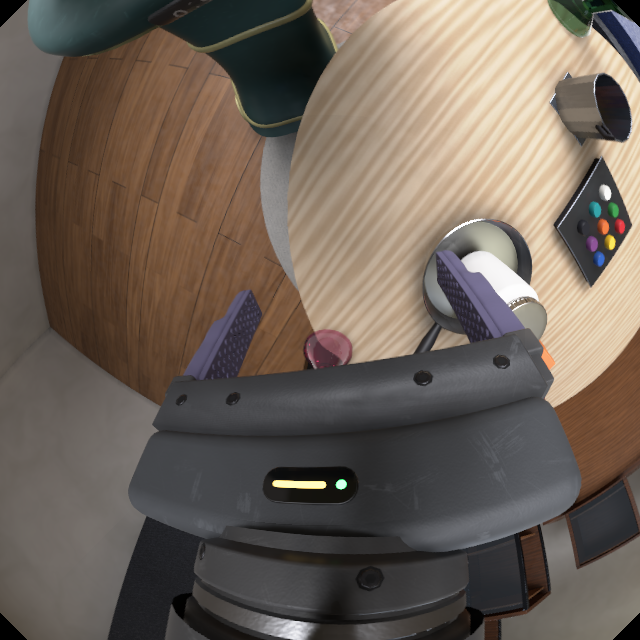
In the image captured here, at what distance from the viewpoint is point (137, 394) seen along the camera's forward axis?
2.05 meters

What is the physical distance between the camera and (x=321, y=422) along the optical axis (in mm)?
55

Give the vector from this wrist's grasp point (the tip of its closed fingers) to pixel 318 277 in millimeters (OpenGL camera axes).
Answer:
(-16, 47, -261)

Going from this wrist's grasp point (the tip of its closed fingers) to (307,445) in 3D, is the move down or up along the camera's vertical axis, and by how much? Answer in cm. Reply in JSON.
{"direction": "down", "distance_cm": 4.7}

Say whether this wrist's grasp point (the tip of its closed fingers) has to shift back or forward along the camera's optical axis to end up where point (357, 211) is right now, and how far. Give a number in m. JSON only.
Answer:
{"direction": "forward", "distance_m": 0.196}

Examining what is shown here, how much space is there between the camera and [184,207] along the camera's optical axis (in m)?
1.08

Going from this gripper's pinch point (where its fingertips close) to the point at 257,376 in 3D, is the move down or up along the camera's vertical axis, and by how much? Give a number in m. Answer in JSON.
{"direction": "down", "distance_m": 0.037}

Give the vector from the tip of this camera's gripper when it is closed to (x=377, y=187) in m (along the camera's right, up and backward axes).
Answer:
(0.066, 0.162, -0.173)

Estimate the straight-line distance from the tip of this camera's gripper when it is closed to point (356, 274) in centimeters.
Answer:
26.0

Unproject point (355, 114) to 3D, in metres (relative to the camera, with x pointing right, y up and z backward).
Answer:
(0.047, 0.272, -0.269)

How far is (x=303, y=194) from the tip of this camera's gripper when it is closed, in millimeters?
249

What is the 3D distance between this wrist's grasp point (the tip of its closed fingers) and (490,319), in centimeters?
8.7

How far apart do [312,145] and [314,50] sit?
45.5cm

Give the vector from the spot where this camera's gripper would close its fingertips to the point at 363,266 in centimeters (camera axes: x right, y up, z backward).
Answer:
(5.4, 6.1, -24.3)

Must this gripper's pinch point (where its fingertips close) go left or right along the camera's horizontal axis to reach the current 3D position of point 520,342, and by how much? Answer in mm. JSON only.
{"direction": "right", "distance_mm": 39}

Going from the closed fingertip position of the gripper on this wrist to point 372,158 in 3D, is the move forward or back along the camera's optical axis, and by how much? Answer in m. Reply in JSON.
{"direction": "forward", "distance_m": 0.151}

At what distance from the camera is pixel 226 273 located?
49.76 inches

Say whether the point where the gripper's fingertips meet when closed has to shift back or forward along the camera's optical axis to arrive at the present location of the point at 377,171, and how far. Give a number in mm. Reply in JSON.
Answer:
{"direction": "forward", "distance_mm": 161}

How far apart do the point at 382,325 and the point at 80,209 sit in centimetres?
191.7

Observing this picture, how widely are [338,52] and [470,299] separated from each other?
0.37m
